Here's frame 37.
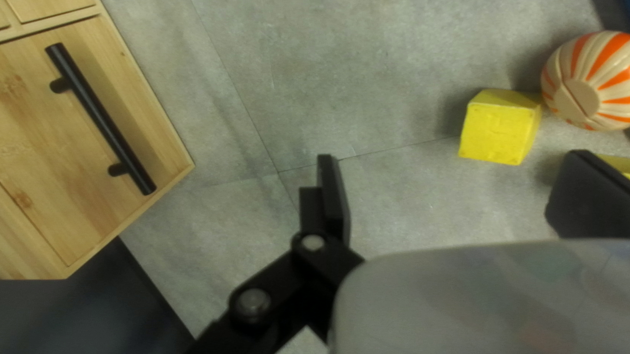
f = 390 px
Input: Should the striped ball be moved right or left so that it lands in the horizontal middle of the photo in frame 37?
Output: left
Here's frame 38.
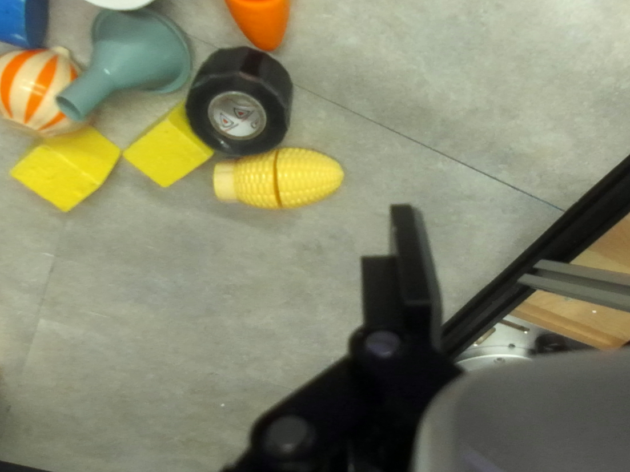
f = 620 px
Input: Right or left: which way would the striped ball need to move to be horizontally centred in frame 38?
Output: right
